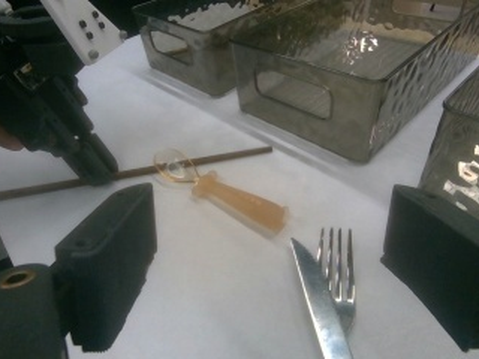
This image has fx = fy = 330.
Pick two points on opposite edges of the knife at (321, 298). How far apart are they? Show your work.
Actual size: about 1.5 cm
Opposite edges: (307, 303), (331, 295)
Apparent size = sqrt((331 - 307)^2 + (303 - 295)^2) = 25 px
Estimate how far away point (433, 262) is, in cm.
8.1
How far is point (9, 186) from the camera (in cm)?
30.5
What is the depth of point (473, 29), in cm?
32.0
